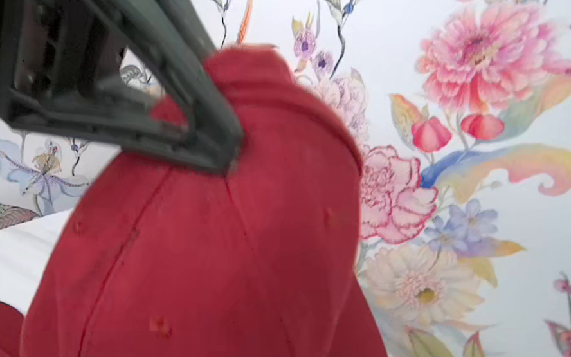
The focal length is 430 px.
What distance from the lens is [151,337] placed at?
0.124 metres

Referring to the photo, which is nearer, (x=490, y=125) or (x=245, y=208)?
(x=245, y=208)

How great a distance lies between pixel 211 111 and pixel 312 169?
3.4 centimetres

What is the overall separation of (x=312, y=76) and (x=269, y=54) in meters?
0.551

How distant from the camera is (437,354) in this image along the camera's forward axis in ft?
2.076

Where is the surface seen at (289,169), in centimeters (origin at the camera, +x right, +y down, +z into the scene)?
(0.0, -0.2, 13.1)

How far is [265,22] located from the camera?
71.8cm

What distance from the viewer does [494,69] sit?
1.798 feet

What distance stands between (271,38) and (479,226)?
370 mm

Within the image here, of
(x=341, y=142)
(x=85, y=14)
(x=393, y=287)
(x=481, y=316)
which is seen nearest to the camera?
(x=85, y=14)

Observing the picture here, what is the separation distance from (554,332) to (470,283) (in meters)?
0.084

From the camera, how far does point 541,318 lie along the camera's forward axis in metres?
0.565

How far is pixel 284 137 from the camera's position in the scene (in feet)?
0.429

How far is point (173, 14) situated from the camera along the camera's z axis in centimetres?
12.4

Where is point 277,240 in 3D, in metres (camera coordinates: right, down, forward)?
(-0.003, 0.017, 0.130)

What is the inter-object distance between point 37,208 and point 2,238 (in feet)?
0.434

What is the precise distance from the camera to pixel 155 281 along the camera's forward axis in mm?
125

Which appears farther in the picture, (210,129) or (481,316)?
(481,316)

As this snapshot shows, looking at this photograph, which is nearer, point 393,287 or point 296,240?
point 296,240

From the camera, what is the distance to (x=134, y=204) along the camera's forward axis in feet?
0.427

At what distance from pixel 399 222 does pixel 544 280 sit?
15.1 centimetres

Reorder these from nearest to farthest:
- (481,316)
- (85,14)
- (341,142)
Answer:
(85,14)
(341,142)
(481,316)

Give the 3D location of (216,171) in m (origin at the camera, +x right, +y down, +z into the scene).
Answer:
(-0.021, -0.002, 0.128)
